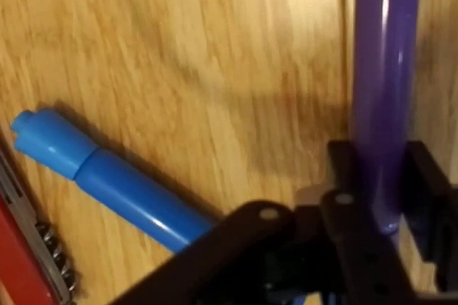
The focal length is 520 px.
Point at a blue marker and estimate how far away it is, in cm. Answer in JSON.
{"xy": [58, 146], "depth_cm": 18.5}
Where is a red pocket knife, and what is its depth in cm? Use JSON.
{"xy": [16, 241], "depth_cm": 19.3}
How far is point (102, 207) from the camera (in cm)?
20.7
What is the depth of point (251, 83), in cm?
18.6
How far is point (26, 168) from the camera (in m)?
0.206
